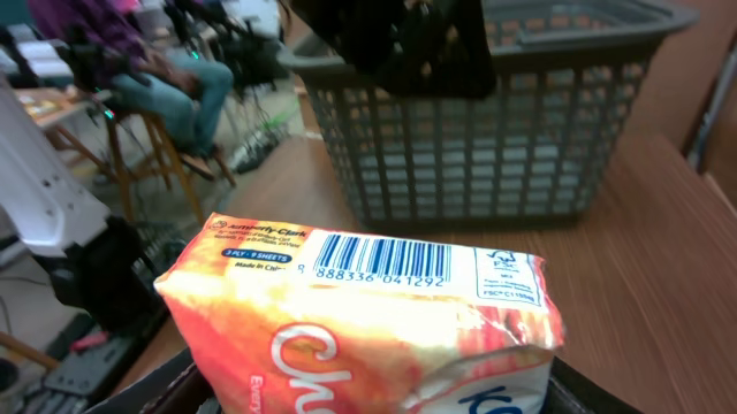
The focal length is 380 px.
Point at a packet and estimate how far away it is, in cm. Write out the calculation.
Position in the image: (341, 322)
Endpoints: (169, 306), (551, 355)
Size in pixels = √((551 − 169)² + (355 − 306)²) = 385 px
Real size ≈ 6.5 cm
Distance = focal length × real size / size in pixels = 380 × 6.5 / 385 = 6.4 cm
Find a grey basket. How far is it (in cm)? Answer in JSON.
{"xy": [500, 156], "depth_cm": 45.4}
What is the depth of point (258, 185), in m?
0.759
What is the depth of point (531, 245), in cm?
52.6
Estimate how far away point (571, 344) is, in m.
0.401
